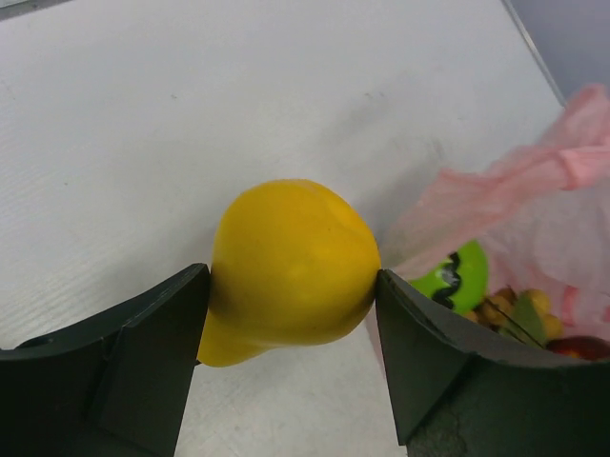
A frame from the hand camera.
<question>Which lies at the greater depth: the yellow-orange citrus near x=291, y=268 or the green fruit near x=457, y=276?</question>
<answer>The green fruit, by depth.</answer>
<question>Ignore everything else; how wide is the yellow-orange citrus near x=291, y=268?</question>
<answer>I'd put it at 6.0 cm.</answer>
